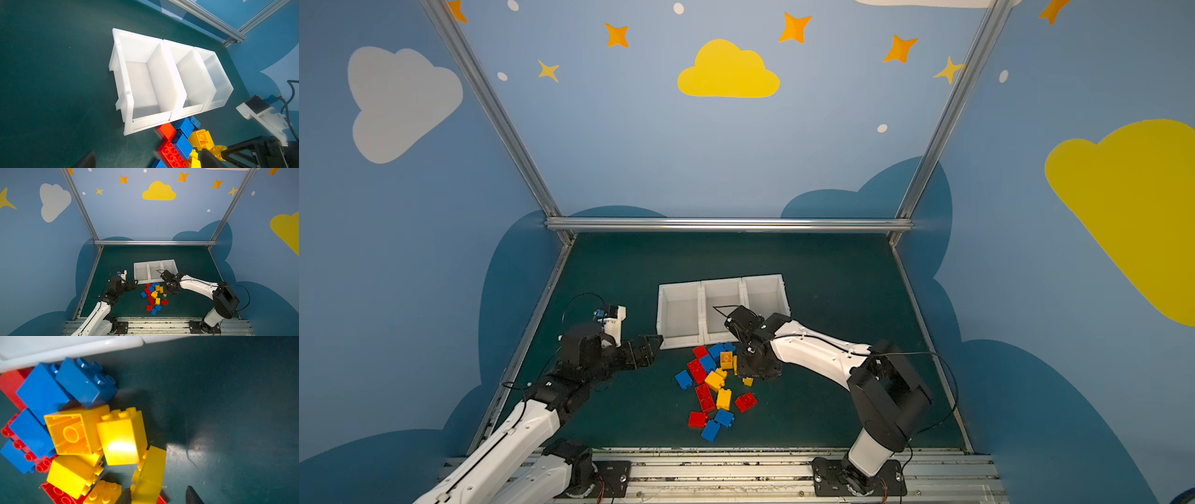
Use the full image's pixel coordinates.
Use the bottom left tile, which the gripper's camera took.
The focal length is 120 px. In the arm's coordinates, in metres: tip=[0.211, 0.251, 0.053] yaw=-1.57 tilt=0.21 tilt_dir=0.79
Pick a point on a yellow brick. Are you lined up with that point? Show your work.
Yellow brick: pixel (149, 475)
Where the gripper would land: (154, 495)
Error right in the picture: about -0.005 m
Error up in the picture: about 0.012 m
Picture right, in the arm's axes = (cos(yaw), sin(yaw)) = (cos(-1.57), sin(-1.57)) = (0.001, -1.000)
Picture up, in the arm's axes = (-sin(yaw), cos(yaw)) = (1.000, 0.001)
Move = error right * picture right + error up * picture up = -0.005 * (0.001, -1.000) + 0.012 * (1.000, 0.001) = (0.012, 0.005) m
Target = tip + move = (0.211, 0.251) + (0.012, 0.005) = (0.223, 0.256) m
Distance to move = sqrt(0.012^2 + 0.005^2) = 0.013 m
Lined up (within 0.02 m)? 0.013 < 0.02, so yes
